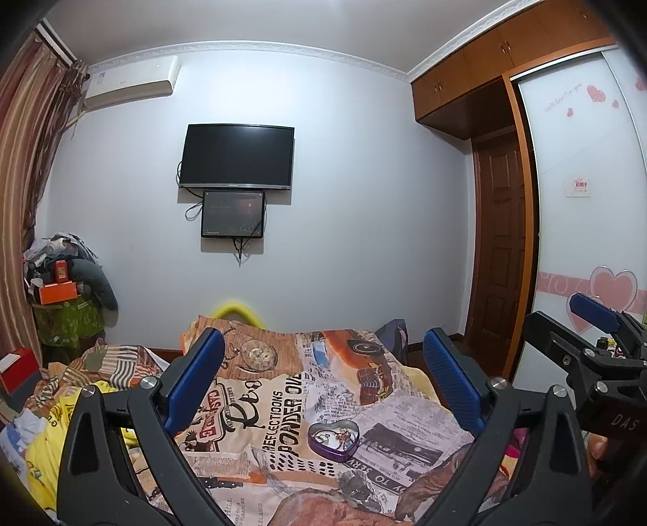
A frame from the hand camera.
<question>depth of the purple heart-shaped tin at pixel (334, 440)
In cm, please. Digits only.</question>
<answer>39</answer>
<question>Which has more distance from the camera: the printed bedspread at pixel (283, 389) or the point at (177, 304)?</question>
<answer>point at (177, 304)</answer>
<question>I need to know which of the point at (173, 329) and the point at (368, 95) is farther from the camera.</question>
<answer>point at (368, 95)</answer>
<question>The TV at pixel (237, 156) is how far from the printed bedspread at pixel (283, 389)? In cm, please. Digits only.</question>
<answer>137</answer>
